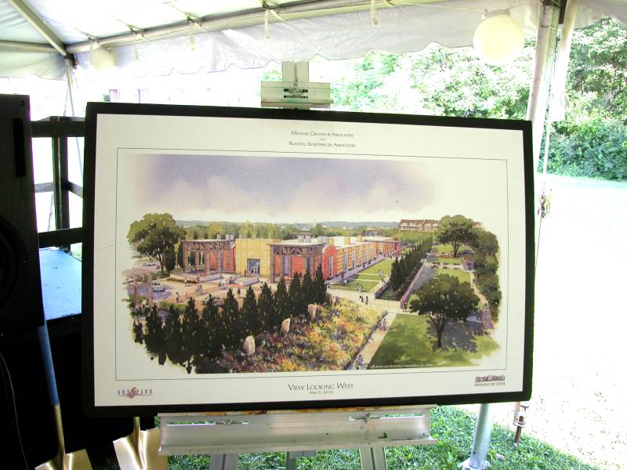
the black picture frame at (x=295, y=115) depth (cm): 146
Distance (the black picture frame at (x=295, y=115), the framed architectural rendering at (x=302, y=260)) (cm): 30
